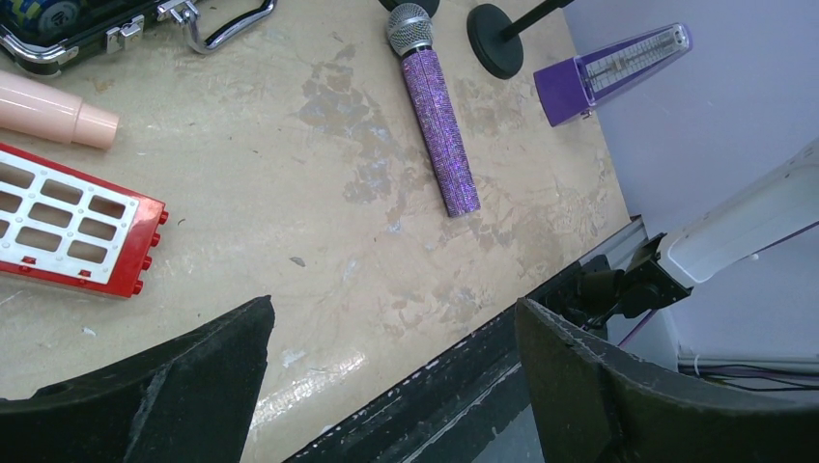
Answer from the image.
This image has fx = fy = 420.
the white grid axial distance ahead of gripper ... 7.5 centimeters
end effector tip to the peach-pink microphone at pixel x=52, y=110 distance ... 24.7 centimeters
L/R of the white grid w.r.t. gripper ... left
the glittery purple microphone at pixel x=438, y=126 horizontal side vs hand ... right
